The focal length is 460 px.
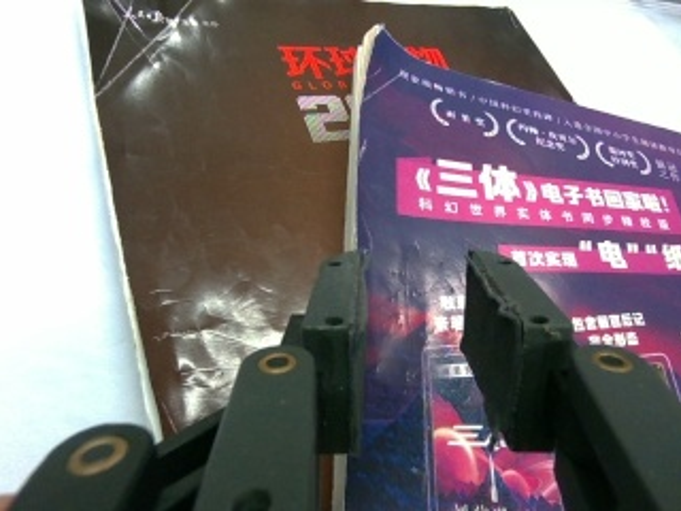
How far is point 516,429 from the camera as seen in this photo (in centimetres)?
7.3

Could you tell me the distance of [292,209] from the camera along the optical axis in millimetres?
147

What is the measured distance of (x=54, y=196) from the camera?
13.2 cm

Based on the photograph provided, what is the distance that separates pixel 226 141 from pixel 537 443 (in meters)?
0.125

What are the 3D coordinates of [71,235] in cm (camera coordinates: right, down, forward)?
(-7.1, -0.5, 12.8)

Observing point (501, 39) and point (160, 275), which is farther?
point (501, 39)

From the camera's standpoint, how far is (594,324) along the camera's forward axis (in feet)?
0.472

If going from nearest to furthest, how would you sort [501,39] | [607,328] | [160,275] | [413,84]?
[160,275] < [607,328] < [413,84] < [501,39]

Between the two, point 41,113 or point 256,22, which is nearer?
point 41,113

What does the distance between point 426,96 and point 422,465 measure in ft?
0.430

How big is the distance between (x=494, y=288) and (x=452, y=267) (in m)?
0.060

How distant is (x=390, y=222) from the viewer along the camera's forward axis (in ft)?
0.477

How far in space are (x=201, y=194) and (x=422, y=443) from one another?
0.306 feet

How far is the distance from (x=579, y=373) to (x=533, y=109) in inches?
6.25

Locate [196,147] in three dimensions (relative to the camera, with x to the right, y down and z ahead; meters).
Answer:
(-0.044, -0.033, 0.148)

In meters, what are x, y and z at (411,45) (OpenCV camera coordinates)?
(0.032, -0.094, 0.206)

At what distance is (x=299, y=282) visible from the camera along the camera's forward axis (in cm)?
13.5

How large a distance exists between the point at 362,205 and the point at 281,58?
74 mm

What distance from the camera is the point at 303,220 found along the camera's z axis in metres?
0.146

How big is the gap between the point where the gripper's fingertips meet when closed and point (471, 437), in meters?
0.043

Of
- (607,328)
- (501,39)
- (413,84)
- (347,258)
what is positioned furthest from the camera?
(501,39)

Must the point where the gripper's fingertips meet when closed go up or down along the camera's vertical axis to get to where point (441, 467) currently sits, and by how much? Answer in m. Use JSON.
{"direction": "down", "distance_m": 0.045}

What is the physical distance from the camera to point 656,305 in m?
0.157

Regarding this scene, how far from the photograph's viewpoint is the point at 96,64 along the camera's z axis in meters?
0.152

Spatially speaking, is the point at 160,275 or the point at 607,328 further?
the point at 607,328

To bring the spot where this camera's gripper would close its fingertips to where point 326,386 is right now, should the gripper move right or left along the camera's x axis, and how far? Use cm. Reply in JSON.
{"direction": "left", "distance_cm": 2.1}

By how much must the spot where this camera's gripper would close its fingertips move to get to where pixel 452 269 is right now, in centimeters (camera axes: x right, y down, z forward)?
(1.6, -0.3, 3.1)
